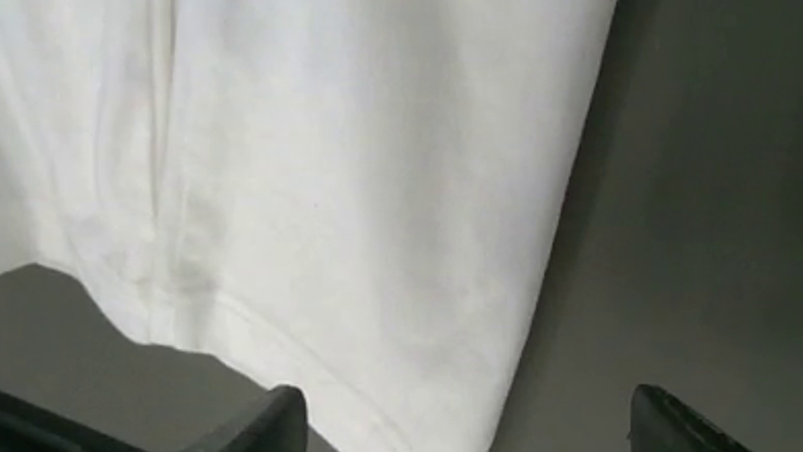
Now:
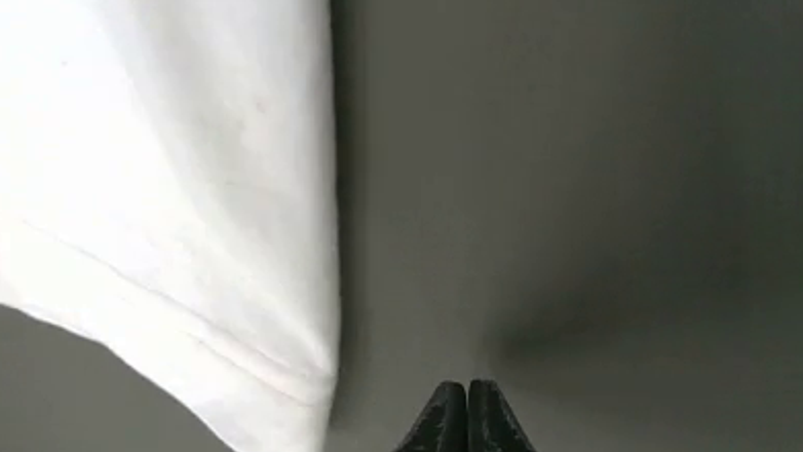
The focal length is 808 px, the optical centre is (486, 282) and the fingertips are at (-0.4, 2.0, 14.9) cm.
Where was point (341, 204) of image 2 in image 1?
[524, 356]
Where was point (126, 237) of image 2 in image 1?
[335, 339]
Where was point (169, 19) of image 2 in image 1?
[423, 208]
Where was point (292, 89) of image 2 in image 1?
[511, 282]
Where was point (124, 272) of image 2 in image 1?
[325, 362]
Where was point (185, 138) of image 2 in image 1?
[407, 288]
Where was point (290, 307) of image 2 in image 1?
[458, 429]
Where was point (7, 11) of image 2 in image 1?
[285, 164]
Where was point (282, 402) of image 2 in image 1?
out of view
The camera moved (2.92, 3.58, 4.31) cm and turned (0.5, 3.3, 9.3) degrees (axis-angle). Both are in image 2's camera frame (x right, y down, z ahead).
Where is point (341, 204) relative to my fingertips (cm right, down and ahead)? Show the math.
Match in image 1: (524, 356)
Lens distortion: small
Without the rotation = (524, 356) rotated by (-0.5, -3.3, -9.3) degrees = (490, 360)
Parallax in y = 360 − 204 = 156 px
Pixels from centre = 360 − 282 = 78 px
Depth = (focal length × move down − pixels from centre × move ahead) ÷ parallax = (808 × 3.58 − 78 × 4.31) ÷ 156 = (2892.64 − 336.18) ÷ 156 = 2556.46 ÷ 156 = 16.4 cm
Right of the camera = (x − centre x) × depth ÷ focal length = (341 − 486) × 16.4 ÷ 808 = -2.9 cm
Down from the camera = (y − centre y) × depth ÷ focal length = (204 − 282) × 16.4 ÷ 808 = -1.6 cm
From the fingertips = (right, down, depth) − fingertips = (-2.9, -1.6, 16.4) − (-0.4, 2.0, 14.9) = (-2.5, -3.6, 1.5) cm
Between the fingers? no
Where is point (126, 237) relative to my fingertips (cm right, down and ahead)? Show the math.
Match in image 1: (335, 339)
Lens distortion: small
Without the rotation = (335, 339) rotated by (-0.5, -3.3, -9.3) degrees = (298, 375)
Parallax in x = 298 − 126 = 172 px
Pixels from centre = 298 − 486 = -188 px
Depth = (focal length × move right − pixels from centre × move ahead) ÷ parallax = (808 × 2.92 − (-188) × 4.31) ÷ 172 = (2359.36 − (-810.28)) ÷ 172 = 3169.64 ÷ 172 = 18.4 cm
Right of the camera = (x − centre x) × depth ÷ focal length = (126 − 486) × 18.4 ÷ 808 = -8.2 cm
Down from the camera = (y − centre y) × depth ÷ focal length = (237 − 282) × 18.4 ÷ 808 = -1.0 cm
From the fingertips = (right, down, depth) − fingertips = (-8.2, -1.0, 18.4) − (-0.4, 2.0, 14.9) = (-7.8, -3.0, 3.5) cm
Between the fingers? no
